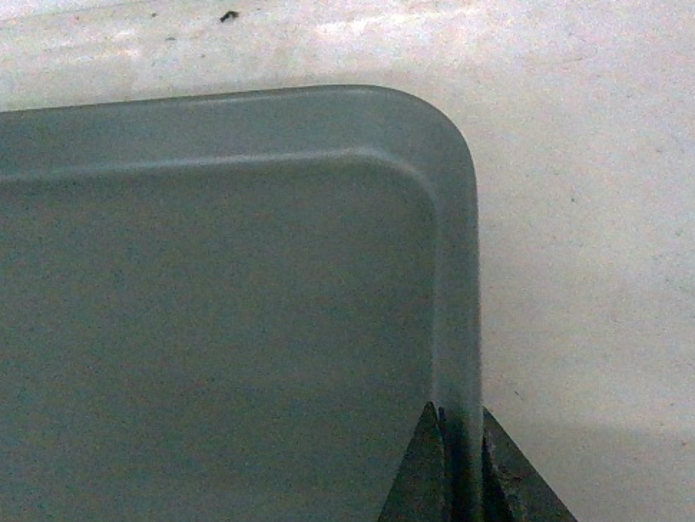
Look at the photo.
Pick the farther one: the spot at x=624, y=98 or the spot at x=626, y=485.
[1] the spot at x=626, y=485
[2] the spot at x=624, y=98

[2] the spot at x=624, y=98

Looking at this photo, is the spot at x=558, y=60 farther from the camera than the tray @ x=172, y=373?
[1] No
[2] Yes

[2] Yes

how far apart the tray @ x=172, y=373 and the spot at x=624, y=98
[1] 86 mm
[2] 133 mm
[3] 208 mm

[2] 133 mm

i need the depth for the spot at x=612, y=258
[1] 471 mm
[2] 194 mm
[3] 124 mm
[4] 302 mm

[3] 124 mm

Is the spot at x=569, y=30 or the spot at x=407, y=288 the nearer one?
[1] the spot at x=569, y=30
[2] the spot at x=407, y=288

[2] the spot at x=407, y=288

Distance of the spot at x=228, y=268 from the lens?
[1] 134 mm
[2] 228 mm

[1] 134 mm

what is distance between the spot at x=558, y=60 and the spot at x=407, y=288
[1] 92 mm
[2] 144 mm

[1] 92 mm

How far apart are the spot at x=626, y=485 and the spot at x=569, y=30 in real space, point to point?
[1] 227 mm
[2] 134 mm
[3] 79 mm
[4] 383 mm

[2] 134 mm

